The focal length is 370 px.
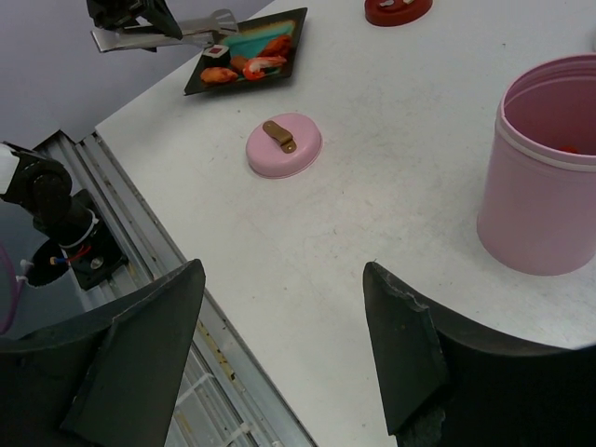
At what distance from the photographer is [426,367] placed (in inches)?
3.13

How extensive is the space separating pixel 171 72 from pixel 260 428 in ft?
2.458

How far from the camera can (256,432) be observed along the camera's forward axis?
0.335 m

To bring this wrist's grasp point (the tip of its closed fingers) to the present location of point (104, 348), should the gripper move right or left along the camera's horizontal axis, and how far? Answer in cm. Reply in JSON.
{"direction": "left", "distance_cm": 3.3}

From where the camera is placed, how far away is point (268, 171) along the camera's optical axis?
1.621 feet

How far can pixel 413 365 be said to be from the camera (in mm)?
89

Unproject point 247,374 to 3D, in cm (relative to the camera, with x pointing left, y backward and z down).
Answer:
(5.2, -36.7, 14.7)

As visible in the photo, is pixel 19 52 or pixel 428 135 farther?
pixel 19 52

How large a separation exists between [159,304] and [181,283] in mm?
19

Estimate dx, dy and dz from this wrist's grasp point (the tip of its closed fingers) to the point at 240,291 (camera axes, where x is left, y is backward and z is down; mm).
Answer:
(60, -269, 55)

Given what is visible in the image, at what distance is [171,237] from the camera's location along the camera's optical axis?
49.6 centimetres

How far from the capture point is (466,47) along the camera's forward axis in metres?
0.535

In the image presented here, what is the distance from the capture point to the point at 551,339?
11.99 inches

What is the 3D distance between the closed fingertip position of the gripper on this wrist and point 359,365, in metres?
0.227

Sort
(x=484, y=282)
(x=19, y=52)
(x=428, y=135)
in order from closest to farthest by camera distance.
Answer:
(x=484, y=282) → (x=428, y=135) → (x=19, y=52)

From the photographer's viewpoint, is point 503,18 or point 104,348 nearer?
point 104,348

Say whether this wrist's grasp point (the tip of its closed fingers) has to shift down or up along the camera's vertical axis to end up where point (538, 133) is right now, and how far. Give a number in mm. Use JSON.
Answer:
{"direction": "up", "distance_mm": 97}

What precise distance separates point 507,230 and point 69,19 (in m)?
0.776

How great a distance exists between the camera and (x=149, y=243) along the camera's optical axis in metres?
0.509

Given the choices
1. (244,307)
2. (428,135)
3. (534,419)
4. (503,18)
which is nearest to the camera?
(534,419)

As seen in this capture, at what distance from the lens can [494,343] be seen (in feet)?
0.228

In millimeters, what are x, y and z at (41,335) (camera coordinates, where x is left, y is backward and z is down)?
(53, -74, 22)

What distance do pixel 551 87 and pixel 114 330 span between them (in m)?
0.334

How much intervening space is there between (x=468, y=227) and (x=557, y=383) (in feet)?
1.204

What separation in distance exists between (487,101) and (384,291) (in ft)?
1.478

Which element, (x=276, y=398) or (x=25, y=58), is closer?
(x=276, y=398)

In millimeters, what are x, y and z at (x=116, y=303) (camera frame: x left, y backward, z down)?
(49, -99, 20)
